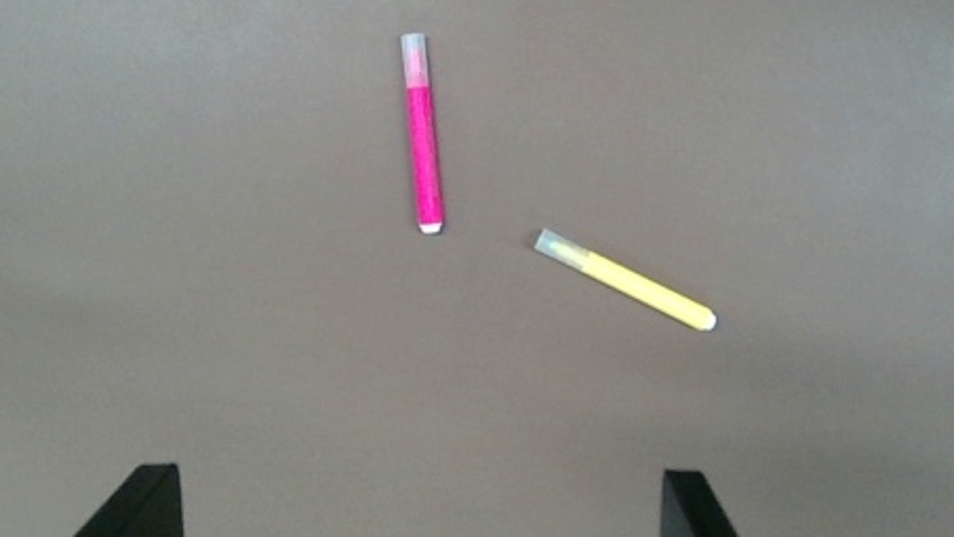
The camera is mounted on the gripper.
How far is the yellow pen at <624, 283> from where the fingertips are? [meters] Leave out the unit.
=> 0.40
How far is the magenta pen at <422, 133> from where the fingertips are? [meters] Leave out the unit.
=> 0.39
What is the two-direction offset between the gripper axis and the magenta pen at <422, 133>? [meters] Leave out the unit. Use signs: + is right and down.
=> [-0.03, -0.05]
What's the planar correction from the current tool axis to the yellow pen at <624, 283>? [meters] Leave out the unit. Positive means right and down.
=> [0.11, 0.05]
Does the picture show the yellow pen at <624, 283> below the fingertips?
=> no
